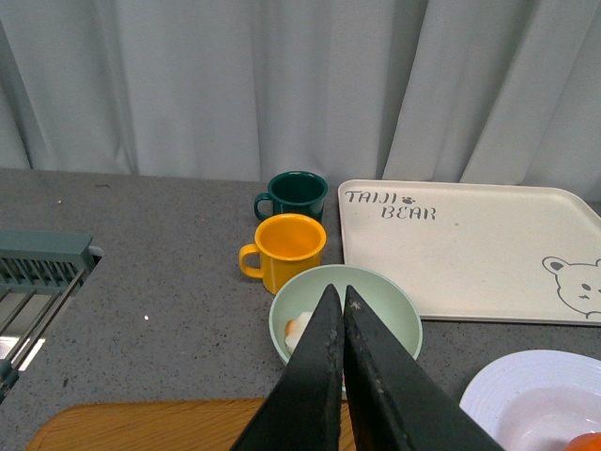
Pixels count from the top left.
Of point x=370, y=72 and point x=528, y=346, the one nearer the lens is point x=528, y=346.
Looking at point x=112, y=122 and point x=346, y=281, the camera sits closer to point x=346, y=281.
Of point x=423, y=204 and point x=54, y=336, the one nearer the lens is point x=54, y=336.
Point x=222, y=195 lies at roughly 0.59 meters from the camera.
